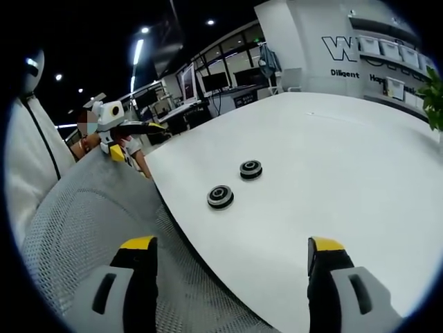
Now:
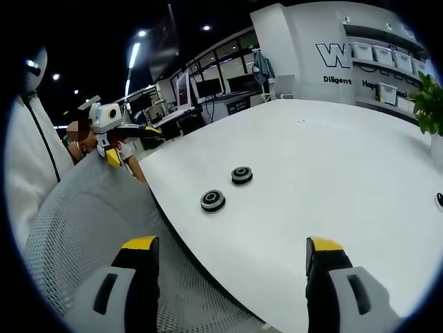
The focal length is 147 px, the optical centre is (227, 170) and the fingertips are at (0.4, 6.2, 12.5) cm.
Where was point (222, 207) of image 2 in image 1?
[230, 203]
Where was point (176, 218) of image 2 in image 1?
[181, 215]
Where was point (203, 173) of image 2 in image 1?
[209, 167]
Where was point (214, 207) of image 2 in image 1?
[221, 204]
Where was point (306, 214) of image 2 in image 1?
[315, 210]
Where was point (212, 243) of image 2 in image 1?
[218, 242]
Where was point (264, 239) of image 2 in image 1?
[274, 238]
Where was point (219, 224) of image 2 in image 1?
[227, 221]
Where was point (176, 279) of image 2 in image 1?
[180, 278]
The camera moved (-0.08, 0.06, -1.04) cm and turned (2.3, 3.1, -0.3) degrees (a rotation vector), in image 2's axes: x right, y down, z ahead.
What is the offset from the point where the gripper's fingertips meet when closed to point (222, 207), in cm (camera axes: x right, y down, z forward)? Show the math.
Match in image 1: (230, 203)
Lens distortion: small
With the camera's turn undone = (230, 203) rotated by (-2.3, -3.1, 0.3) degrees = (222, 209)
Shift in y = 209 − 207 = 2 px, too small to triangulate
Depth by eye ≈ 24.9 cm
Right of the camera ≈ -0.9 cm
Down from the camera ≈ 6.5 cm
Offset = (right, down, depth) − fingertips = (-0.9, 6.5, 24.9) − (0.4, 6.2, 12.5) = (-1.3, 0.3, 12.4) cm
Would closing now pinch that exact spot? no
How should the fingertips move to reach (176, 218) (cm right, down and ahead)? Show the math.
Match in image 1: (181, 215)
Lens distortion: small
With the camera's turn undone = (181, 215) rotated by (-2.3, -3.1, 0.3) degrees = (171, 222)
Shift in x = 171 − 176 = -5 px, too small to triangulate
Depth by eye ≈ 25.0 cm
Right of the camera ≈ -9.6 cm
Down from the camera ≈ 9.0 cm
Offset = (right, down, depth) − fingertips = (-9.6, 9.0, 25.0) − (0.4, 6.2, 12.5) = (-10.0, 2.8, 12.5) cm
Would closing now pinch that exact spot? no
